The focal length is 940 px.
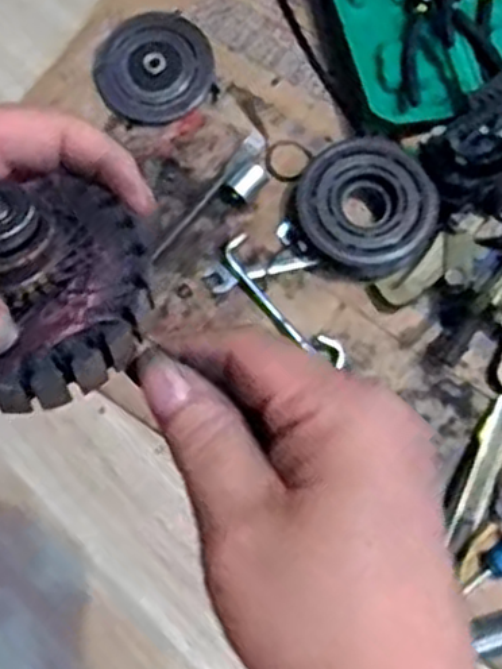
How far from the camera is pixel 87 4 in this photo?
2.866 ft

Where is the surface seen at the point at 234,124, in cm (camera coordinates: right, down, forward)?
(-1.4, -18.4, 80.9)

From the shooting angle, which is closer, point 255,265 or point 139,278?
point 139,278

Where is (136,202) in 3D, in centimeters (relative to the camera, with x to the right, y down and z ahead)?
(-3.7, -4.3, 30.2)

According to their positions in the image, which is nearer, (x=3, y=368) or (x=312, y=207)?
(x=3, y=368)

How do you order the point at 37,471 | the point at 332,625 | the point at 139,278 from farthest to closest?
the point at 37,471 → the point at 139,278 → the point at 332,625

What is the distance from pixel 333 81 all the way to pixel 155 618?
18.59 inches

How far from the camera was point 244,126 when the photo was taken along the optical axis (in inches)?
31.85

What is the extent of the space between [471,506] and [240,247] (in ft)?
0.889

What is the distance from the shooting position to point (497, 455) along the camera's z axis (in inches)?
29.26

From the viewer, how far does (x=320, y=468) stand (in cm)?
25.0

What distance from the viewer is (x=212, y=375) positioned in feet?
0.913

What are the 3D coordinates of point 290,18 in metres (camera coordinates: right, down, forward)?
(0.037, -0.291, 0.842)

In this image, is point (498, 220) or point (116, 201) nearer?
point (116, 201)

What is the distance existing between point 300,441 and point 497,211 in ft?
1.895

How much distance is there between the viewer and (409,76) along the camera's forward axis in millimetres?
794

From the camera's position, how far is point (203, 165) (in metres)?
0.812

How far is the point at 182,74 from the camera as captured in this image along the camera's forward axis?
81.6cm

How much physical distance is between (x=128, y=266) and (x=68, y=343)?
0.032 m

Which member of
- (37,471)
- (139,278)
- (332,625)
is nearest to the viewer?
(332,625)

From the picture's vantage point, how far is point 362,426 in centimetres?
25.2

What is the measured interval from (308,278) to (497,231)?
0.543 ft
